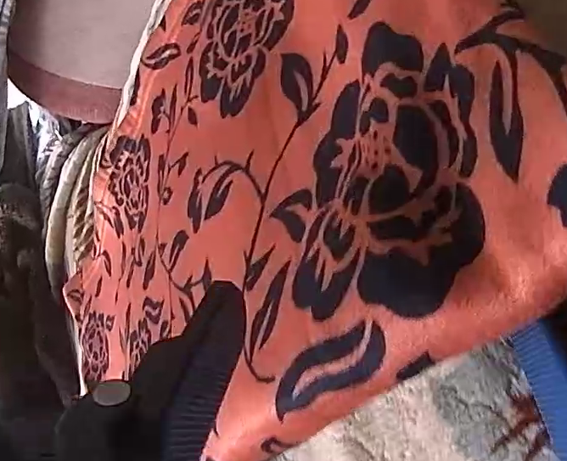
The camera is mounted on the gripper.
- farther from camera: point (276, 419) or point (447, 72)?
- Point (276, 419), by depth.
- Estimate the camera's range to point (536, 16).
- That's 11.0 cm.
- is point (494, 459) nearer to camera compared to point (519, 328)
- No.
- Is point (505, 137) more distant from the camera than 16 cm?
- No.
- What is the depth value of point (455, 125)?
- It's about 10.2 cm away.
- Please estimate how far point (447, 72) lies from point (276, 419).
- My estimate is 10.8 cm.
